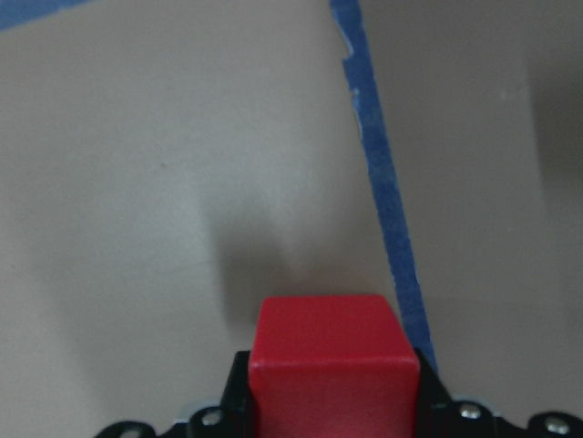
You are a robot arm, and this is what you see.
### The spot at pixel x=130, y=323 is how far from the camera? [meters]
Roughly 0.171 meters

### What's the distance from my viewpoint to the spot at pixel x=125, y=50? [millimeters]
Roughly 146 millimeters

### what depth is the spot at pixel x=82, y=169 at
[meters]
Roughly 0.156 meters

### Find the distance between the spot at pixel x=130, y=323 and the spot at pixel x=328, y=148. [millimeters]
Roughly 105 millimeters

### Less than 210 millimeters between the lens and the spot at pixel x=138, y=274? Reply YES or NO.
YES

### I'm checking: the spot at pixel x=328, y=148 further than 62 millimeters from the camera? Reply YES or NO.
YES

